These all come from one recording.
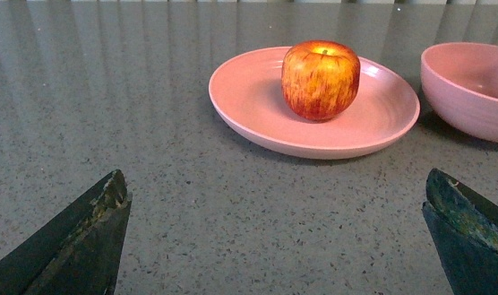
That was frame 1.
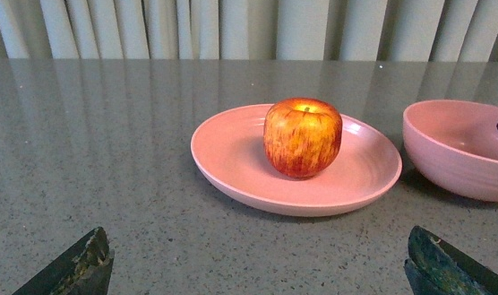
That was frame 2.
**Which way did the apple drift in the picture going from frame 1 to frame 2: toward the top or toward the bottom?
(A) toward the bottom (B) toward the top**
A

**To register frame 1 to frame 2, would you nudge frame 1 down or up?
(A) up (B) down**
B

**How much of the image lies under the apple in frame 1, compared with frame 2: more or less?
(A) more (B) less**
A

